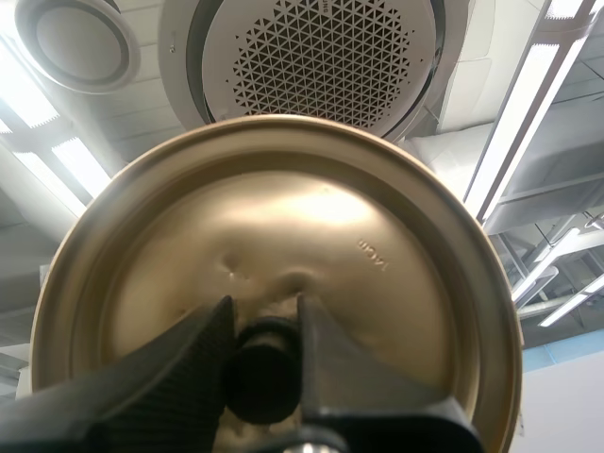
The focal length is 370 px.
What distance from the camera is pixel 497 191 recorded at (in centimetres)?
155.0

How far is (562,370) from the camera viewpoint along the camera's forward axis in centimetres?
52.6

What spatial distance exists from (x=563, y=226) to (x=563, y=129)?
3.210ft

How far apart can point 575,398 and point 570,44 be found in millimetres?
1040

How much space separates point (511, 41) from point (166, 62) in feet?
4.479

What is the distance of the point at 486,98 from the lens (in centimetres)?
167.6

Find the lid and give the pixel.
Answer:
[284, 237]

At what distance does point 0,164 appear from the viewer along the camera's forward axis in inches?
52.77

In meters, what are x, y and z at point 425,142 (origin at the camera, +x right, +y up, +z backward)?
(0.574, 0.412, -1.806)

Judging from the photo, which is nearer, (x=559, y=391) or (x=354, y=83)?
(x=559, y=391)

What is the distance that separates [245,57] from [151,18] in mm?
571

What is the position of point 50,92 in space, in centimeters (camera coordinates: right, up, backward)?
(-79.5, 41.1, -111.8)

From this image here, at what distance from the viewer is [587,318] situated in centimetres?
352.4

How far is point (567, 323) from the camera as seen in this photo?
11.582ft

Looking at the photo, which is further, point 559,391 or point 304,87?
point 304,87

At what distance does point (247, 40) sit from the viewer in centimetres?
83.4

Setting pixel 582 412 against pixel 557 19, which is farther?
pixel 557 19

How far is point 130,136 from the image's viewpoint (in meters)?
1.627
